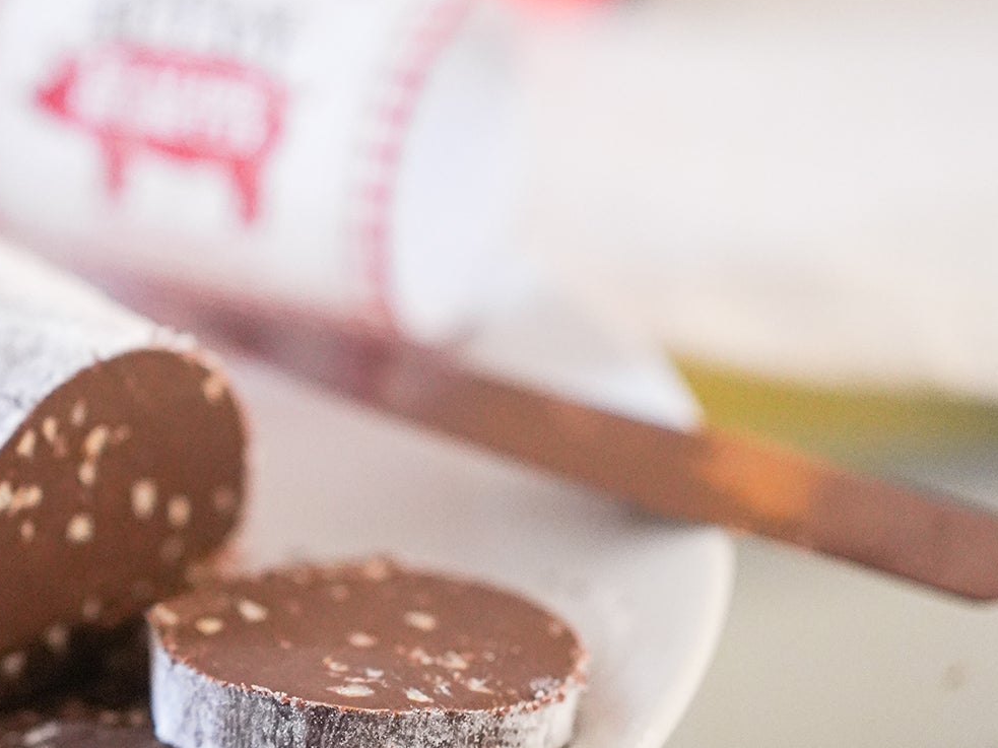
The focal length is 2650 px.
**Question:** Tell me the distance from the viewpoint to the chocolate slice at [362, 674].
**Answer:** 30.4 centimeters

